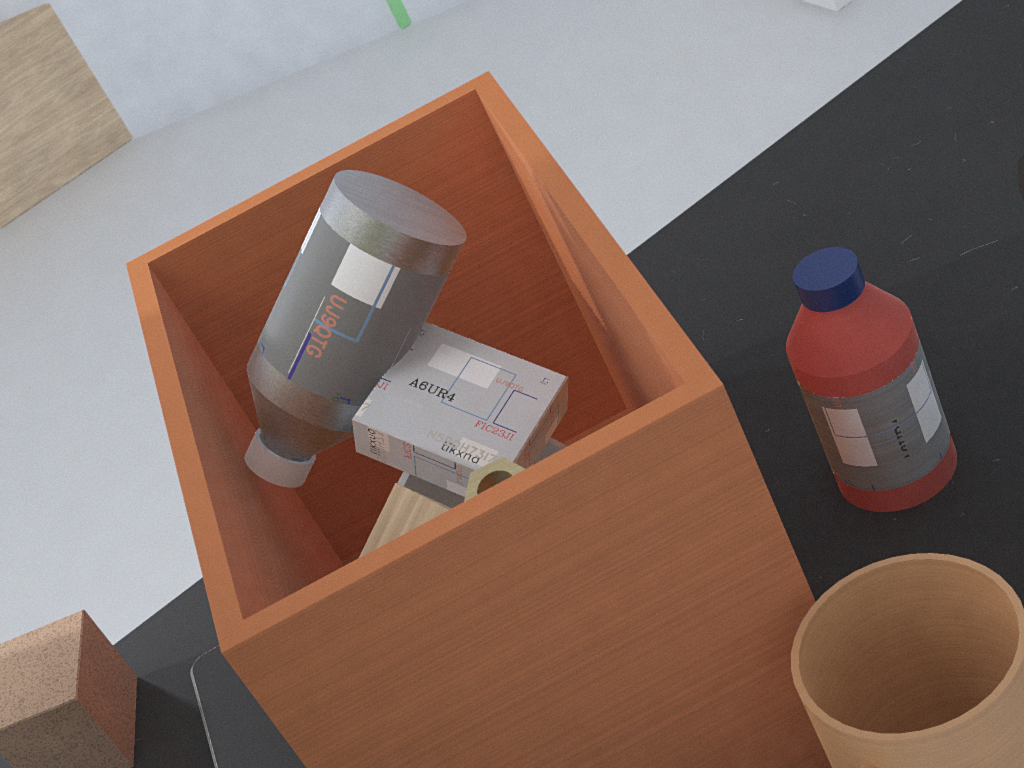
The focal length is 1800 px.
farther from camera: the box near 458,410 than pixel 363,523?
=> No
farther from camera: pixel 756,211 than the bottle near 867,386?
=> Yes
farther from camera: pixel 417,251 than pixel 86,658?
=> No
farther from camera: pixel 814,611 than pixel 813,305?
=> No
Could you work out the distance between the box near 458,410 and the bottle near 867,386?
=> roughly 18.9 centimetres
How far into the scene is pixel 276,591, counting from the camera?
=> That's 73.9 centimetres.
